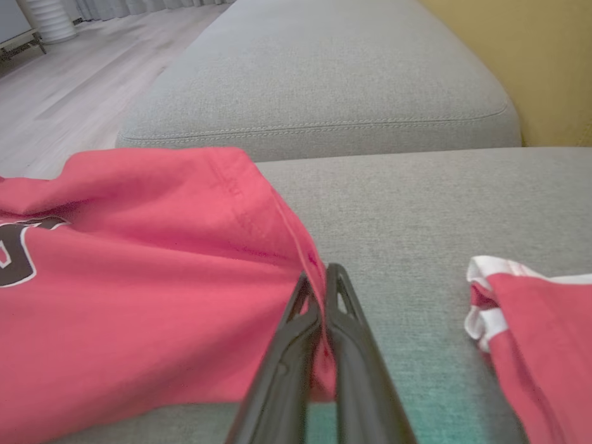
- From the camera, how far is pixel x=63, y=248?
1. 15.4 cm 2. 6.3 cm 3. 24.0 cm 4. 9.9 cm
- 1.
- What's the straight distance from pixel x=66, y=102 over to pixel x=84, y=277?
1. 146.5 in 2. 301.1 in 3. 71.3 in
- 3.
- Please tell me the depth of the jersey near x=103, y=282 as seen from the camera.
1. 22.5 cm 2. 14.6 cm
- 2.
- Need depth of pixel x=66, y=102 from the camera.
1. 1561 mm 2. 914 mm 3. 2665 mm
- 1.
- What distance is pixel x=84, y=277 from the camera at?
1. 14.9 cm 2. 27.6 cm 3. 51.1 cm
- 1.
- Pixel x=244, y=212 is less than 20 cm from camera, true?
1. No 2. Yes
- 2.
